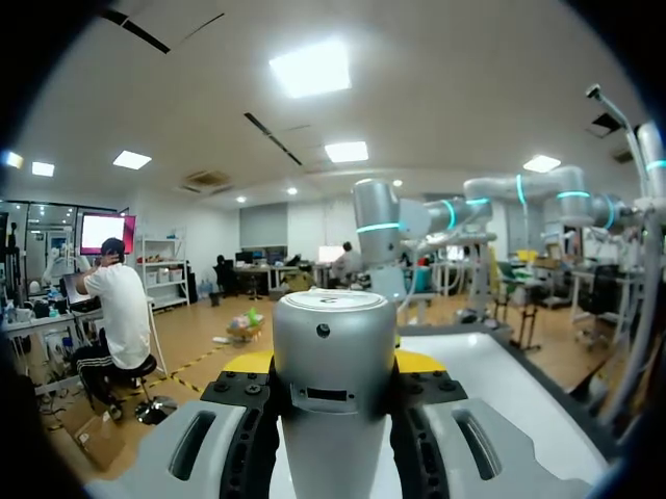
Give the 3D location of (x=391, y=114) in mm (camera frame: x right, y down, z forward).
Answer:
(627, -1682, 2154)

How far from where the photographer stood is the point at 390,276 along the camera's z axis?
48.5 cm

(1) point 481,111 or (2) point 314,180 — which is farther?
(2) point 314,180

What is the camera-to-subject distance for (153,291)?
322.0cm

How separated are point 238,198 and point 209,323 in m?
3.122

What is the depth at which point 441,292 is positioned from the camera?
4679mm

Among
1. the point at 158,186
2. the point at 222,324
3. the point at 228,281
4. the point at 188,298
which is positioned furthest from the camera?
the point at 228,281

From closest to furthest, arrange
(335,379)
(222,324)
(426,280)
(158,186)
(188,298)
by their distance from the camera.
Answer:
(335,379)
(426,280)
(222,324)
(158,186)
(188,298)

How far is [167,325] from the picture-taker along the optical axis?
8.401 feet

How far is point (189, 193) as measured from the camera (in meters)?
4.023

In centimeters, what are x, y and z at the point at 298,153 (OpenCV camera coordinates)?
(-63.4, -163.5, 315.2)

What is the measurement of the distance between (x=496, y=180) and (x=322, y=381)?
0.836 metres

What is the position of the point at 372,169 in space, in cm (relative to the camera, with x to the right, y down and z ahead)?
(62.1, -162.4, 384.2)

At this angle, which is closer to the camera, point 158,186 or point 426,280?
point 426,280

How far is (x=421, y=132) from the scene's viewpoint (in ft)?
8.176

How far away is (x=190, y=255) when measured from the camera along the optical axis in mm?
4318

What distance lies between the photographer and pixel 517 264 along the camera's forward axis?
11.878ft

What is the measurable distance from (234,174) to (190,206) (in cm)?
175.6

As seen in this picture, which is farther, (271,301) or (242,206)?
(242,206)

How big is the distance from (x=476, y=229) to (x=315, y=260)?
389.8cm

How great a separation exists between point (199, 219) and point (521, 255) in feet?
24.642

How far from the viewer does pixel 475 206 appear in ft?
2.148

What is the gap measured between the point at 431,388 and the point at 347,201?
5.306m
